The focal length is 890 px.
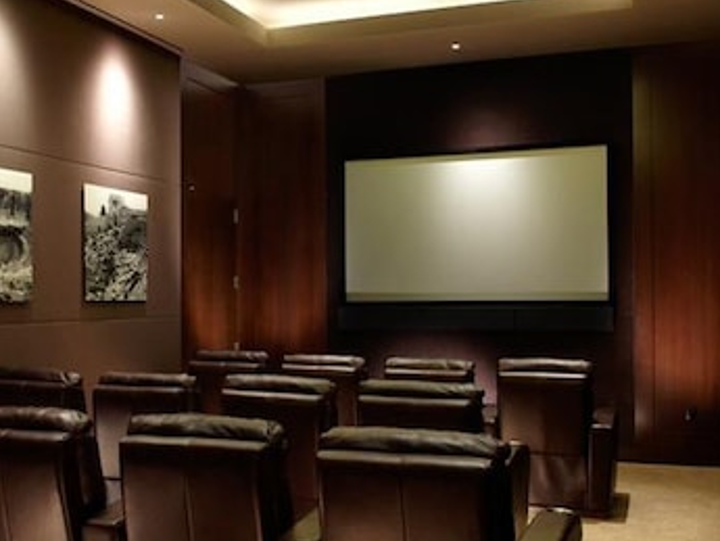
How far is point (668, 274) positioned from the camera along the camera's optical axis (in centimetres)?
770

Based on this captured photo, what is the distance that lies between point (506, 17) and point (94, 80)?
317cm

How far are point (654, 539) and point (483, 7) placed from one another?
4172 millimetres

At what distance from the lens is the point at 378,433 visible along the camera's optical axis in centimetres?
252

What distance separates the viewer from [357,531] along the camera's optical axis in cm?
245

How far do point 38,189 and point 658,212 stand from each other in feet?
16.5

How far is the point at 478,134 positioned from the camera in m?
8.25

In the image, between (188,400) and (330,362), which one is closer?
(188,400)

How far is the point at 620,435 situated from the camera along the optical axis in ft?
25.2

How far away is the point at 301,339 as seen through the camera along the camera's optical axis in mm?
8727

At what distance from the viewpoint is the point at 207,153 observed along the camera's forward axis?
8362 mm

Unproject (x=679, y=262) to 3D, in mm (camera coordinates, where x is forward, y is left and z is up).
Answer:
(7681, -2664, 64)

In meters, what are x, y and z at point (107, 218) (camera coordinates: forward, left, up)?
(6.58, 1.90, 0.39)

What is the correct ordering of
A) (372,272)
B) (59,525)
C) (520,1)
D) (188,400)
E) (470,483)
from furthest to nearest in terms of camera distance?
(372,272), (520,1), (188,400), (59,525), (470,483)

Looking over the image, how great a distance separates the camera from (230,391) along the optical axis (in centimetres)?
413

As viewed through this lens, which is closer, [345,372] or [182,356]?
[345,372]

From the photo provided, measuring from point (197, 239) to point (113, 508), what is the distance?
5319 mm

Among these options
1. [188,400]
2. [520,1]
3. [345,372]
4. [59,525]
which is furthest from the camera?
[520,1]

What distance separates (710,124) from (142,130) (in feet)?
15.3

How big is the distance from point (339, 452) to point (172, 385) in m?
1.85

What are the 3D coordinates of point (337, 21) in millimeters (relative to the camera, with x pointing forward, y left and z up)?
(7500, 200, 2067)

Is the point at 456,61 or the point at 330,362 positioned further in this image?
the point at 456,61

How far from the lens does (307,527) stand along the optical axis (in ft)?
8.89
